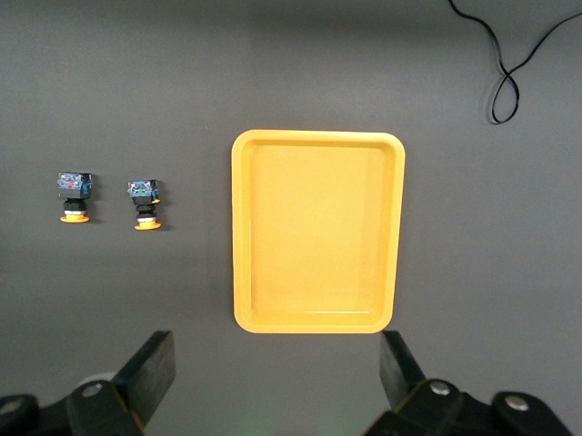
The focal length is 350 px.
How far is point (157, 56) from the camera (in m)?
0.530
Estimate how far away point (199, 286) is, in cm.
60.6
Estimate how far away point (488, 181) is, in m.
0.579
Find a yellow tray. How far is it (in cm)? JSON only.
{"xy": [318, 194], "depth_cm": 57.5}
